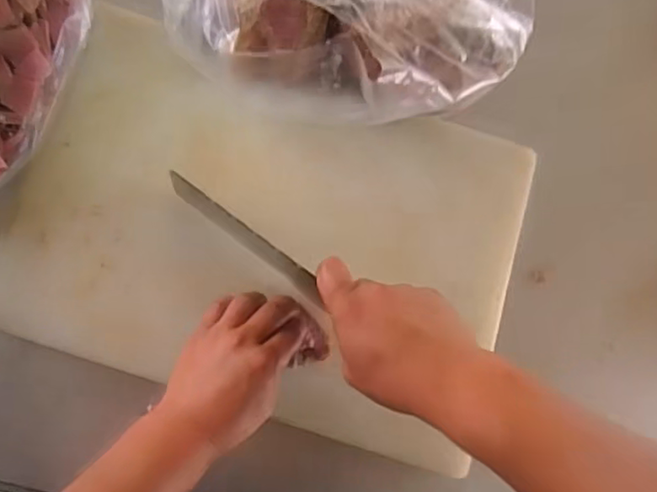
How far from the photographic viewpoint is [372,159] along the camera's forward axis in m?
0.60

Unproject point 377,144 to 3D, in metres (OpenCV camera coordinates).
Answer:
(0.040, -0.096, 0.603)

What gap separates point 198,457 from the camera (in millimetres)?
424

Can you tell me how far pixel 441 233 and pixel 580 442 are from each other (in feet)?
0.90

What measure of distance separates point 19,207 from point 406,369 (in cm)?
34.2

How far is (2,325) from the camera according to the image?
1.562 ft

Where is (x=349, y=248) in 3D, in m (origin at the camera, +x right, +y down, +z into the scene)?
(0.014, 0.002, 0.590)

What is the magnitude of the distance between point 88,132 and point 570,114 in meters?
0.84

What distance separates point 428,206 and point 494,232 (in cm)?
6.3

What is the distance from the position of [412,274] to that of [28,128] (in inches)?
14.50

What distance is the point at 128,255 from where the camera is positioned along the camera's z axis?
1.687 feet

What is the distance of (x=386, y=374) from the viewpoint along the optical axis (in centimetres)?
41.4

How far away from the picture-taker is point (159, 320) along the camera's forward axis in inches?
20.15

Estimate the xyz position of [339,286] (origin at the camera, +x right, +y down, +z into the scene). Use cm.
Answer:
(0.4, 2.9, 44.7)

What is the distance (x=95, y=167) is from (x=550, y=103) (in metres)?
0.84

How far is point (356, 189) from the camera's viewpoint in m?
0.60

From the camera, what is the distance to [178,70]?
1.763ft

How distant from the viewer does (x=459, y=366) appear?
411 millimetres
